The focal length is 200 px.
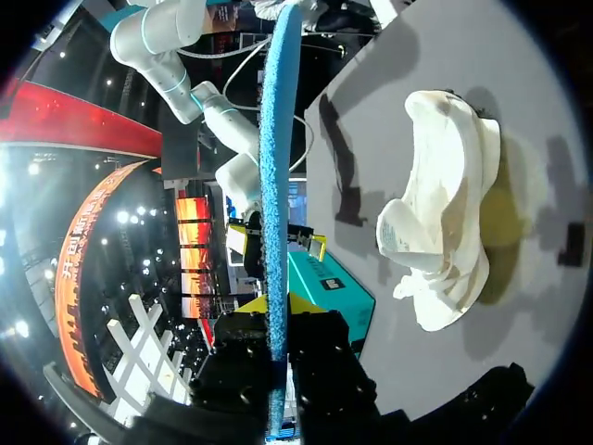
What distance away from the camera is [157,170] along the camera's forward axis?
4.679 meters

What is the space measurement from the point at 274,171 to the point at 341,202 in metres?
0.548

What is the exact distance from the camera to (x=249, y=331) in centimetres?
7.3

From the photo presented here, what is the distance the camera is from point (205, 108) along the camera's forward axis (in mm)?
505

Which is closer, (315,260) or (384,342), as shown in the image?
(384,342)

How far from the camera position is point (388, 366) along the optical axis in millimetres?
309

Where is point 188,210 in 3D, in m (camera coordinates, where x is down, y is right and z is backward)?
(-0.340, -3.128, -5.488)

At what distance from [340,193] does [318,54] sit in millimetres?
2644

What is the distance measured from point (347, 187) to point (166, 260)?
21.383ft

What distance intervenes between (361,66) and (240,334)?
55.1 centimetres

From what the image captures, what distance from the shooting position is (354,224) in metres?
0.507

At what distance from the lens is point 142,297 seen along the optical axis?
160.99 inches

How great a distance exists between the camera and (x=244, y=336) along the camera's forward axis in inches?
2.77

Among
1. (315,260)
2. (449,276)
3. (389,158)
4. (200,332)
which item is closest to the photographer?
(449,276)

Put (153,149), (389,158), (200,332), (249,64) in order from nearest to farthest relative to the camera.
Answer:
(389,158)
(249,64)
(153,149)
(200,332)

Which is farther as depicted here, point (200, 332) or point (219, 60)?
point (200, 332)

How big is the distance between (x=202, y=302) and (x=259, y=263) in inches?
268.52

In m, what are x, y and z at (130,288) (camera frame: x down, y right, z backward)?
(1.758, -4.203, -3.657)

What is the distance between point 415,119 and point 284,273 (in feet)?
0.632

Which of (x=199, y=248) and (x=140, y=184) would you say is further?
(x=199, y=248)

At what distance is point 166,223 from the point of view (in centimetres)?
523.5

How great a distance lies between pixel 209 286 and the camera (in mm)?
5954

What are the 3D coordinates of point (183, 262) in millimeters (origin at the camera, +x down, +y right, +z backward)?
(1330, -3450, -5634)
